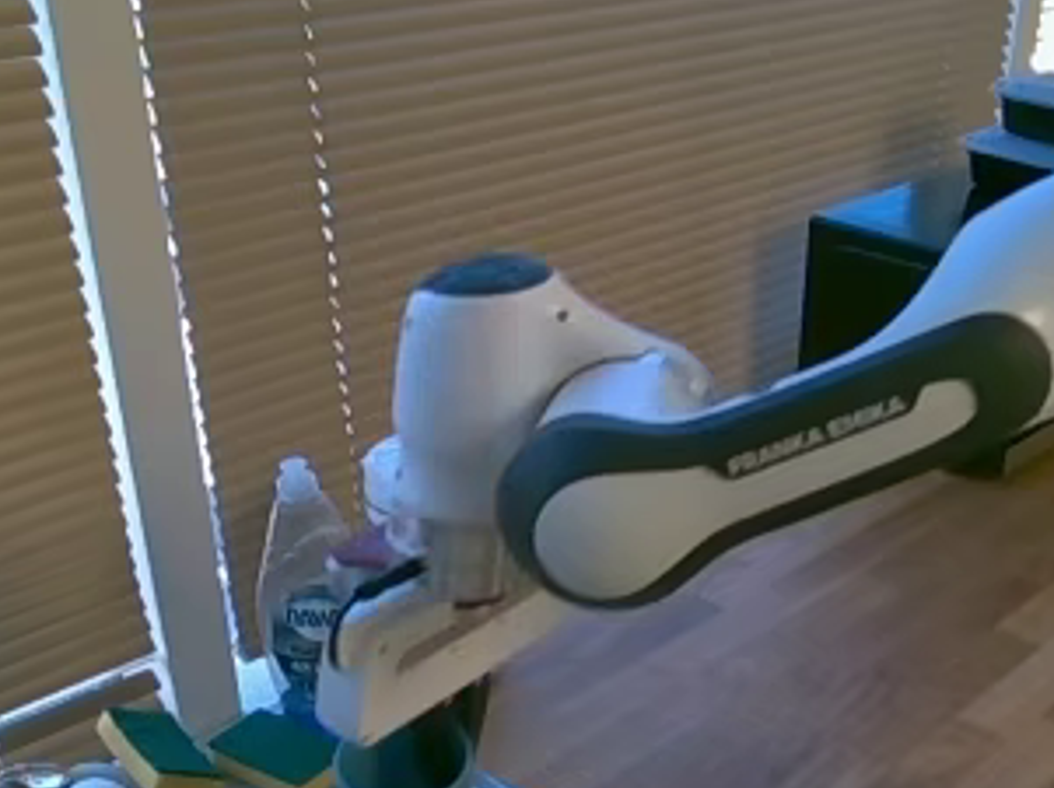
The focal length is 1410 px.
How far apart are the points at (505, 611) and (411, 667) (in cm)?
8.3
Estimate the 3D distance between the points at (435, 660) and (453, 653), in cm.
1.5
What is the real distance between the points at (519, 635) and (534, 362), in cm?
21.0
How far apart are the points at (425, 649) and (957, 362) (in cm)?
33.9
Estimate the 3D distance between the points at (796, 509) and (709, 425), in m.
0.06
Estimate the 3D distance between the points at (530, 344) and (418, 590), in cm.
15.9
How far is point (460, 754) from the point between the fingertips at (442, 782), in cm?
3.2
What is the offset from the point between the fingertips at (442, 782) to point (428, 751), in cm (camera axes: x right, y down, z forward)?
-0.7, -2.3, -2.4
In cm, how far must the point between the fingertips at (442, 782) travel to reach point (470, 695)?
7.6
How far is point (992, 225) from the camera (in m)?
0.66
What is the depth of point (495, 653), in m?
0.86
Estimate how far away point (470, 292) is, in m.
0.71
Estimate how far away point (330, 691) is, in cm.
79.0
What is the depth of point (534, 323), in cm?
71.9
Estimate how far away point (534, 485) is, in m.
0.67
